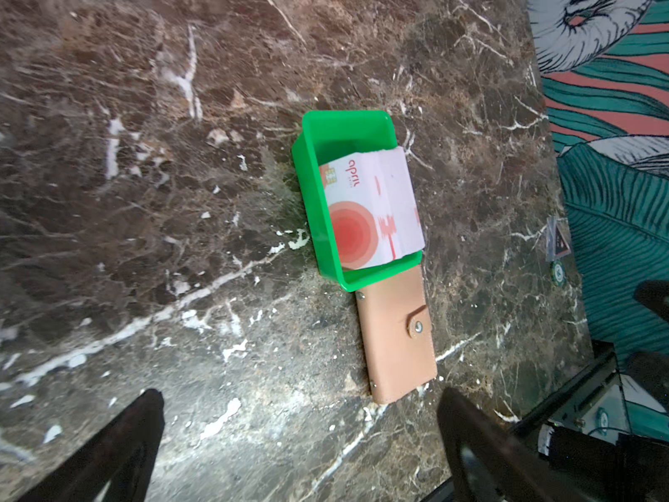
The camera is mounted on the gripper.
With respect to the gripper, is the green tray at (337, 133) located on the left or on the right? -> Right
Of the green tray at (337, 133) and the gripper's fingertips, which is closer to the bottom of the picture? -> The gripper's fingertips
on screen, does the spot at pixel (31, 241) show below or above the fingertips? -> Above
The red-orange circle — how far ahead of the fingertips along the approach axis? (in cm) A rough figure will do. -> 14 centimeters
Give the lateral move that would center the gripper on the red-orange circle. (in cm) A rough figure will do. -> Right: 4 centimeters
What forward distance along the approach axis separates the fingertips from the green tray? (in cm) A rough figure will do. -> 20 centimeters
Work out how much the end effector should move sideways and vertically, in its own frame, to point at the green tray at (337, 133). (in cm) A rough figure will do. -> Right: 3 centimeters, up: 6 centimeters
